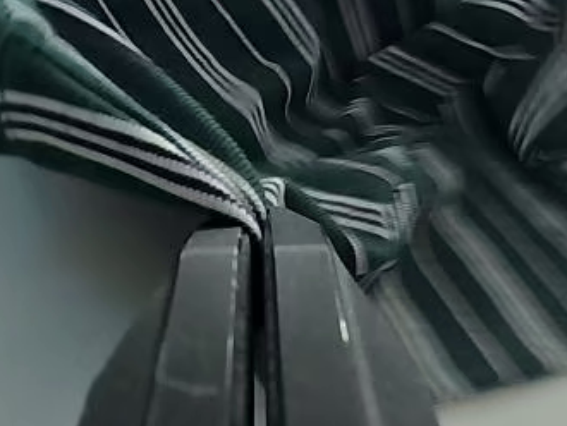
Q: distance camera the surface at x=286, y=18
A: 0.208 m
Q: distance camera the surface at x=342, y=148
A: 0.202 m
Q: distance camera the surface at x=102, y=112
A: 0.088 m
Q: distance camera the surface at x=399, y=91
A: 0.227 m
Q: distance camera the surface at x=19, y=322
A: 0.126 m
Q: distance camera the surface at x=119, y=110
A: 0.088 m
